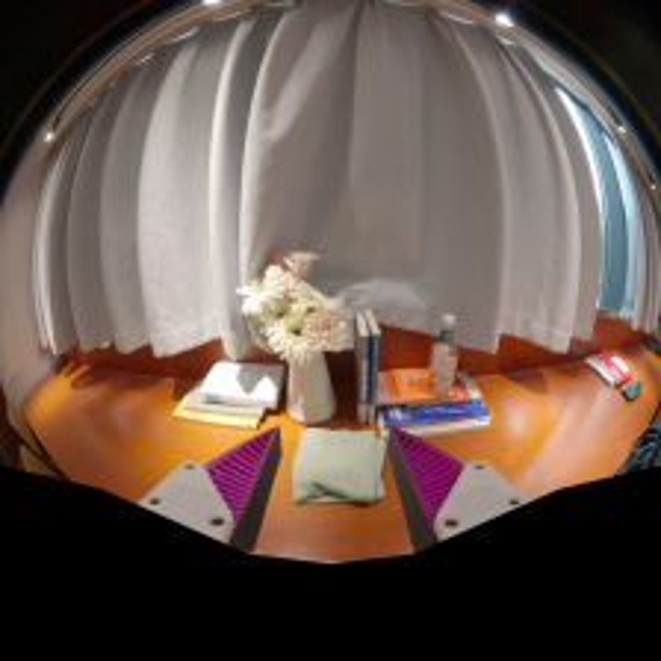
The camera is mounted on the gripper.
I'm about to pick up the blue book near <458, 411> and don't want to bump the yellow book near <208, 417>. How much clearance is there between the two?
around 29.6 cm
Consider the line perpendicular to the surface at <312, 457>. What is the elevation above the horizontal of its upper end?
around 88 degrees
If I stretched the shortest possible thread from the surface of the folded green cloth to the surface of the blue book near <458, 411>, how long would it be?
around 4.5 cm
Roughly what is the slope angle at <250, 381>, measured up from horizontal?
around 8 degrees
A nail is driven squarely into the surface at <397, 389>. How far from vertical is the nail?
around 2 degrees
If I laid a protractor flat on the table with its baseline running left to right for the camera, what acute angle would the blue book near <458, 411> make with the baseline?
around 4 degrees
